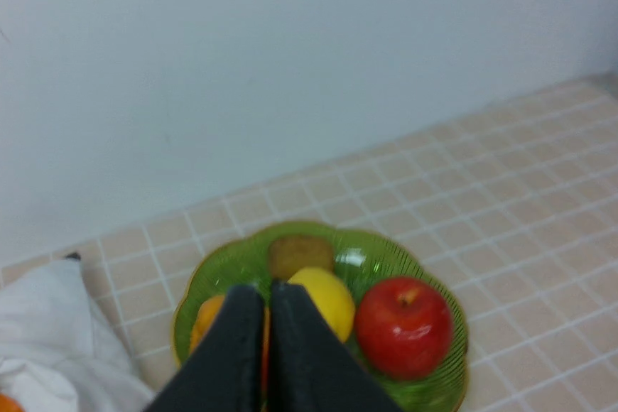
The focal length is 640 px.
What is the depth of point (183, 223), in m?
0.693
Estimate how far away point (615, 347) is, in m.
0.593
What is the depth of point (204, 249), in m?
0.663
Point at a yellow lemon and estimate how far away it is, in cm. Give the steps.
Pixel: (329, 293)
Edge pixels: (303, 268), (353, 323)
Size in pixels = sqrt((353 - 303)^2 + (323 - 268)^2) = 74 px
True size: about 6.3 cm
Depth = focal length * true size / size in pixels = 640 * 6.3 / 74 = 54.5 cm
